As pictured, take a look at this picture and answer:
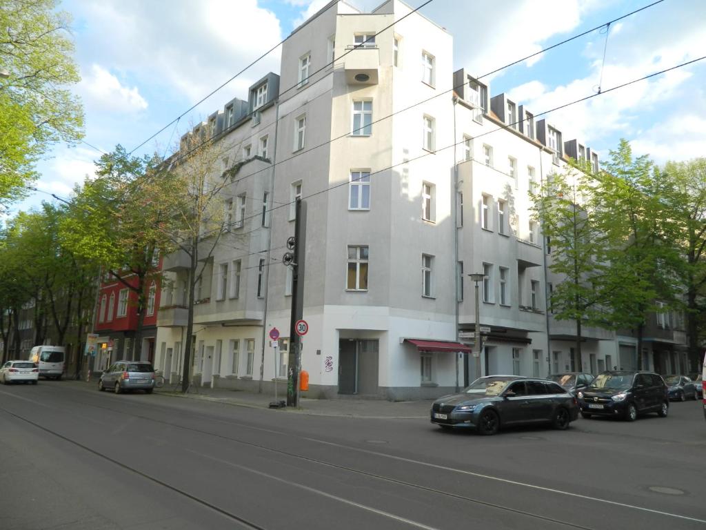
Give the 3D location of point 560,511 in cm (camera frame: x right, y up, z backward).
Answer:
(251, -297, -644)

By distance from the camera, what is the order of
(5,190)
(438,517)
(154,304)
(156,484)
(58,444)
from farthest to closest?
(154,304) > (5,190) > (58,444) > (156,484) > (438,517)

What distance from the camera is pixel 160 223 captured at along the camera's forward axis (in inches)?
1118

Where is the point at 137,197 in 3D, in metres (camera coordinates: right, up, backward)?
(-11.99, 3.74, -29.67)

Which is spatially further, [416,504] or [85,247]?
[85,247]

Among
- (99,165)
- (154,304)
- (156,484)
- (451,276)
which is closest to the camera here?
(156,484)

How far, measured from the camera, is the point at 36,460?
8.64 m

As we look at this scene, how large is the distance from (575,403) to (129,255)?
90.1ft

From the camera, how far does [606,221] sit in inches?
1157

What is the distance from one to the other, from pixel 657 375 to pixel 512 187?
45.7 feet

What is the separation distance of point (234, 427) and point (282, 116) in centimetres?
2065

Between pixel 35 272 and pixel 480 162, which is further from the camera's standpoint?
pixel 35 272

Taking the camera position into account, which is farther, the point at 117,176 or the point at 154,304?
the point at 154,304

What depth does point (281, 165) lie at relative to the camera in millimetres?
29453

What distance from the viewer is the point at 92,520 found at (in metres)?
5.56

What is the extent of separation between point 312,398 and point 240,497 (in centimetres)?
1781

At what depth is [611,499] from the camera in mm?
7117

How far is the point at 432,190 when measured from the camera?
2777 cm

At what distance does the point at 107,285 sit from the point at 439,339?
35581mm

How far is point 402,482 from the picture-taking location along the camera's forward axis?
7.67 metres

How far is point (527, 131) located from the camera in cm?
3578

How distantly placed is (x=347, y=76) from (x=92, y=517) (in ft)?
79.4

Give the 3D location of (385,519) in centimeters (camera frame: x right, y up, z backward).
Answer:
(35, -278, -584)
